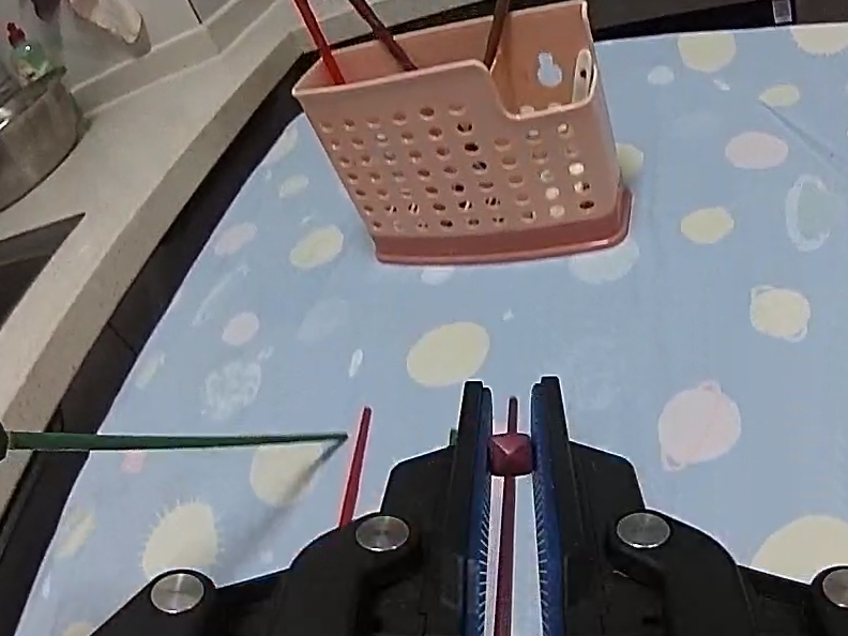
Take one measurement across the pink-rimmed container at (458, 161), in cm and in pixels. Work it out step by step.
Physical size ≈ 15.9 cm
Edge pixels: (438, 27), (485, 262)
Size in the image = √((485 − 438)² + (262 − 27)²) = 240 px
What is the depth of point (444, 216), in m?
0.43
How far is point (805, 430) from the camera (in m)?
0.28
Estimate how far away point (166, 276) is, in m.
0.59
